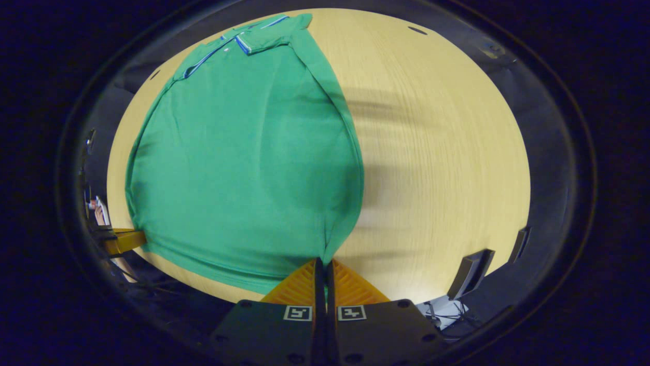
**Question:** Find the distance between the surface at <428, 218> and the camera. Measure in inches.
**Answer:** around 5.0 in

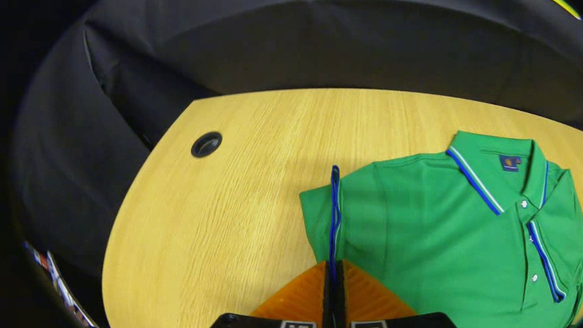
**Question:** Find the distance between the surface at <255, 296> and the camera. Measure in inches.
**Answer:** around 5.9 in

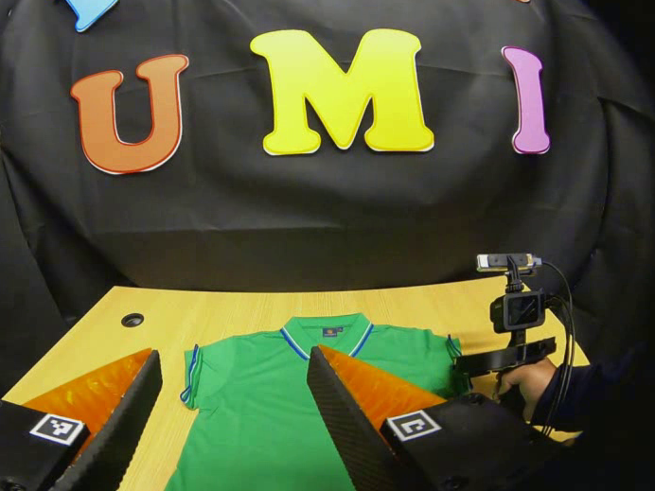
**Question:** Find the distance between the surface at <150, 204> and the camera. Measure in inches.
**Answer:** around 21.6 in

